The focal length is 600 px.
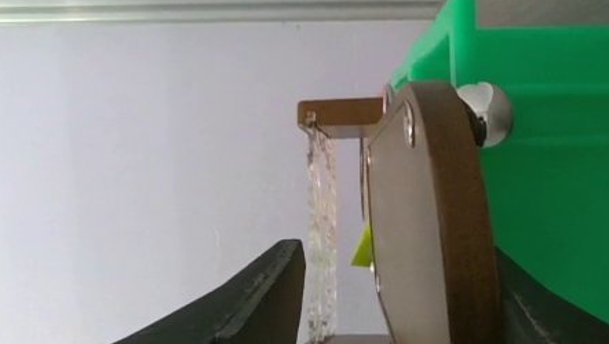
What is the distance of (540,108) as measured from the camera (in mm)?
154

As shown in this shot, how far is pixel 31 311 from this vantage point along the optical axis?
2.752 feet

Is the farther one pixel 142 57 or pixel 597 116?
pixel 142 57

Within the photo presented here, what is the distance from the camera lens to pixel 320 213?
1.360 ft

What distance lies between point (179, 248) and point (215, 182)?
100 mm

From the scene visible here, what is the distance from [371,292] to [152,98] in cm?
38.3

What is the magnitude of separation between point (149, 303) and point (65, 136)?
241mm

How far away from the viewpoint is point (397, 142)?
0.153 m

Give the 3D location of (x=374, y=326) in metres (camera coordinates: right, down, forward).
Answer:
(0.097, 0.212, 0.808)

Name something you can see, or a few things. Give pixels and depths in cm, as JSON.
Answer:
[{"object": "tray", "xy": [444, 296], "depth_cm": 10.9}]

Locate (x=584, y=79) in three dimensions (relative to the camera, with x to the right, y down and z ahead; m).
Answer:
(0.080, -0.027, 0.160)

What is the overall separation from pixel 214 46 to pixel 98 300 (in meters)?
0.368

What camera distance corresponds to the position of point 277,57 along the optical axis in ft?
2.581

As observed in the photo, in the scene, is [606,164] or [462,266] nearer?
[462,266]

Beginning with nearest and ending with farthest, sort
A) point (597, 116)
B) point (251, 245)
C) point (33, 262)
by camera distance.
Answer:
point (597, 116) → point (251, 245) → point (33, 262)

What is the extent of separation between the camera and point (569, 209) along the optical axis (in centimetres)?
16.0

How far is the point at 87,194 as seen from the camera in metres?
0.819

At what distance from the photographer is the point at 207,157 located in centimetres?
80.5
